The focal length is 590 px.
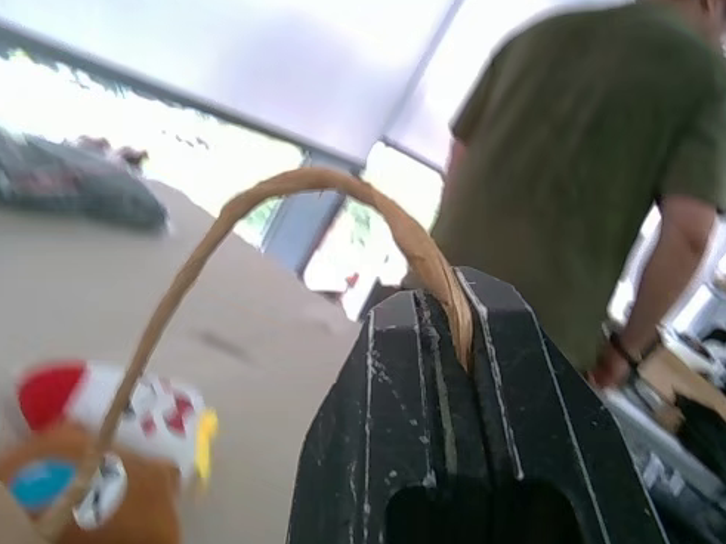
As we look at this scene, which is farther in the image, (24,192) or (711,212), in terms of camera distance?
(711,212)

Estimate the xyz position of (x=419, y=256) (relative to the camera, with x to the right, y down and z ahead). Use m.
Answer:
(0.008, -0.002, 0.084)

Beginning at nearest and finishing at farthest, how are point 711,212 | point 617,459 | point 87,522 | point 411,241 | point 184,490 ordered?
point 617,459 → point 411,241 → point 87,522 → point 184,490 → point 711,212

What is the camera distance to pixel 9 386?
0.35 meters

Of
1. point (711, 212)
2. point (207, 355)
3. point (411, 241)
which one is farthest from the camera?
point (711, 212)

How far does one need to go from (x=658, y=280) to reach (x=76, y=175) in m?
0.86

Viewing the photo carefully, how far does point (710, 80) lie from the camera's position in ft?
2.94

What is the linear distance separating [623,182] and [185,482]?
2.794 feet

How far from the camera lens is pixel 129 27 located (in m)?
0.92

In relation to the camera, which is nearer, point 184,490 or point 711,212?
point 184,490

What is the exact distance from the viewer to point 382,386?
6.6 cm

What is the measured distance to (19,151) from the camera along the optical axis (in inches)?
22.35

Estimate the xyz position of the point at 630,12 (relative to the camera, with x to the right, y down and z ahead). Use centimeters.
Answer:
(45.7, -44.4, 97.1)

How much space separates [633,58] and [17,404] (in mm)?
966

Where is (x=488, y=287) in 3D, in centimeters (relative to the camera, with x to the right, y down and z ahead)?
(1.8, 0.2, 8.3)

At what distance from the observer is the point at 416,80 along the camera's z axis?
1588 millimetres

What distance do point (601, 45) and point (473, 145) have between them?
0.27 meters

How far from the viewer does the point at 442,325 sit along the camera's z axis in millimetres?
79

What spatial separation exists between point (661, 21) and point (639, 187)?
0.28m

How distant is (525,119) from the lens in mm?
1009

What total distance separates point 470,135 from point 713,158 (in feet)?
1.40

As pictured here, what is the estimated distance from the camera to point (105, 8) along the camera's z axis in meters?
0.88

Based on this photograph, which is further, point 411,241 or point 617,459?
point 411,241
